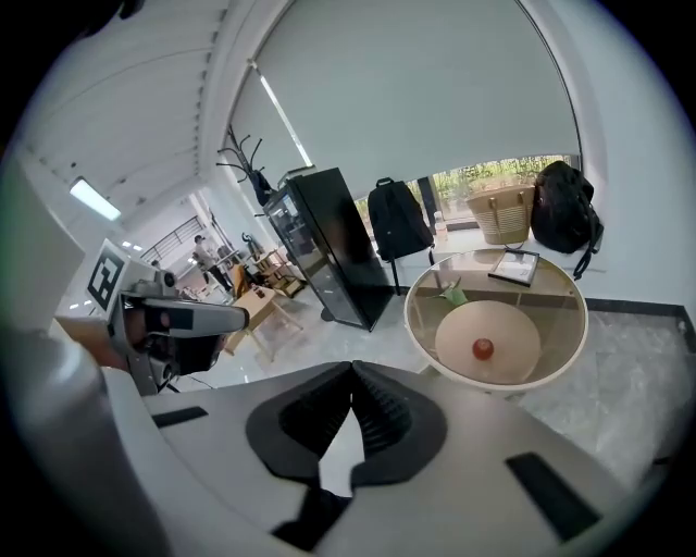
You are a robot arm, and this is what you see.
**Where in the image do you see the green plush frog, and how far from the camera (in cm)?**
green plush frog not visible

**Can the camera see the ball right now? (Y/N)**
Y

